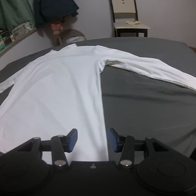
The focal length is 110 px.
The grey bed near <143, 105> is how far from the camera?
10.3 inches

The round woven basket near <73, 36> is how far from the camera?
59.2 inches

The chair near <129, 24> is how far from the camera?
45.5 inches

